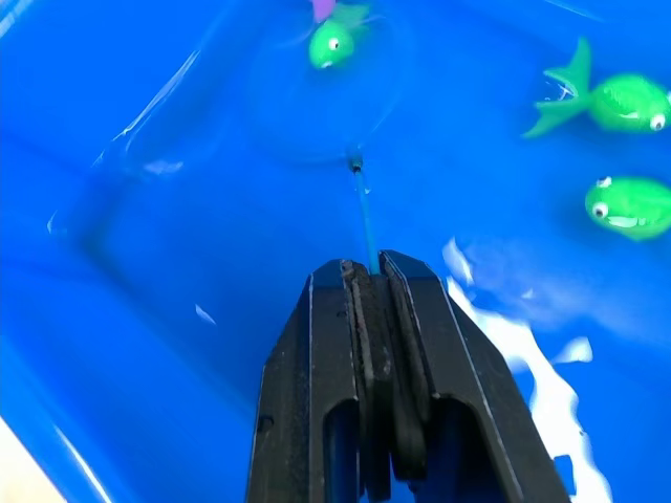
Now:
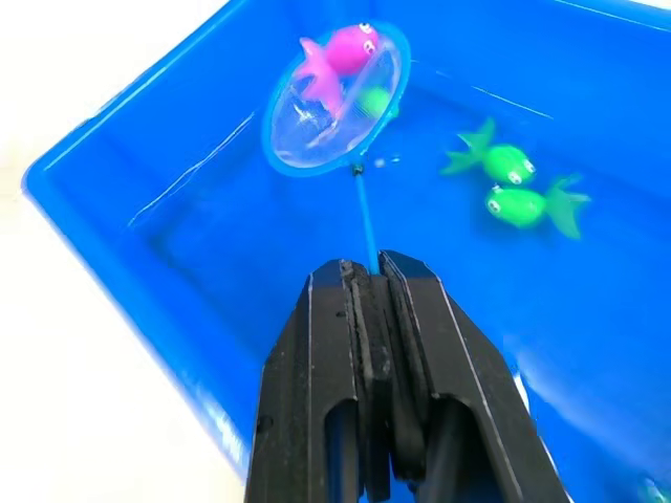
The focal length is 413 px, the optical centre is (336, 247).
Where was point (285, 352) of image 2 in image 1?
on the gripper
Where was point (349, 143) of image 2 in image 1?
moved
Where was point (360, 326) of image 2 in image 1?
on the gripper
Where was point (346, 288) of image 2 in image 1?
on the gripper
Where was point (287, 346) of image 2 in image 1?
on the gripper
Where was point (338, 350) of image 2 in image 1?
on the gripper
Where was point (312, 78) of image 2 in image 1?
moved
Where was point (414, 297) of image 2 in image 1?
on the gripper
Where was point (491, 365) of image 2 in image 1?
on the gripper
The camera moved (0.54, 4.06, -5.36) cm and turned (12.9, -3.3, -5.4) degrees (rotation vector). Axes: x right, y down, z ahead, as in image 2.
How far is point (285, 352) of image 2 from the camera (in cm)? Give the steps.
In image 1: it moves with the camera, so can't triangulate
Depth by eye ≈ 6.3 cm
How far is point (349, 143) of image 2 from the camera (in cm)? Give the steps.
In image 1: it moved, so can't triangulate
Depth by eye ≈ 16.4 cm
